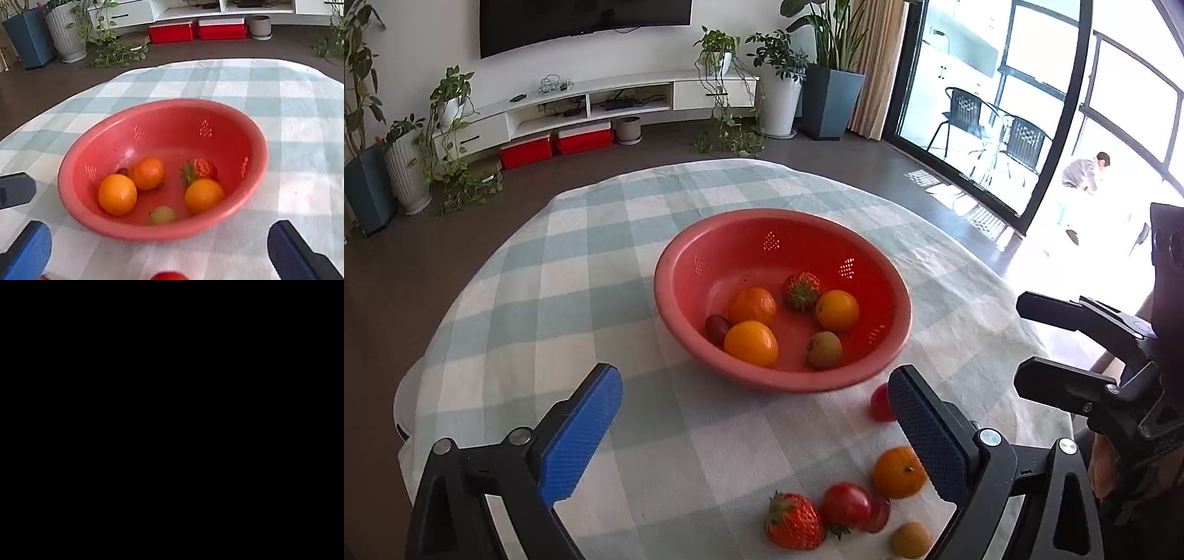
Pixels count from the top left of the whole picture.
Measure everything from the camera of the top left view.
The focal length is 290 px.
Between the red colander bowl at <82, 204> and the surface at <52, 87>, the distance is 196.6cm.
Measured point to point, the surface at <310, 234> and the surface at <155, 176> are 15.7cm apart.
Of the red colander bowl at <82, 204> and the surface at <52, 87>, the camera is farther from the surface at <52, 87>.
